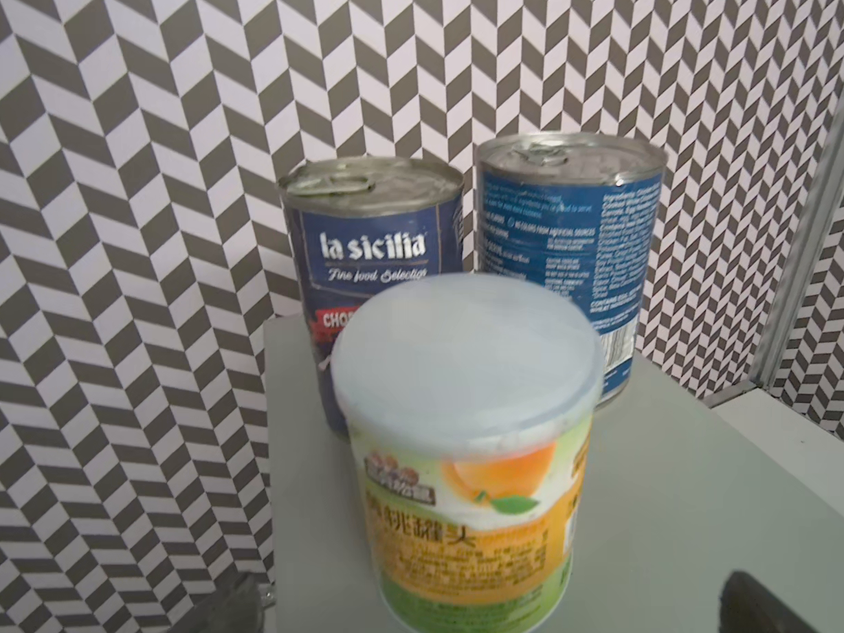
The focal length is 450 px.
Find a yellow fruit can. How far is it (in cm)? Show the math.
Position in the image: (469, 363)
Opposite edges: (358, 484), (591, 433)
Span in the image = √((591 - 358)² + (484 - 433)²) = 239 px
Real span ≈ 6.4 cm
Distance from the camera = focal length · real span / span in the image = 450 · 6.4 / 239 = 12.1 cm
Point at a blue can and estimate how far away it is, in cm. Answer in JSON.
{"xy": [570, 187], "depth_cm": 17.7}
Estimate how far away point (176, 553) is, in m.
0.473
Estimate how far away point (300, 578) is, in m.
0.165
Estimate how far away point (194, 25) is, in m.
0.307
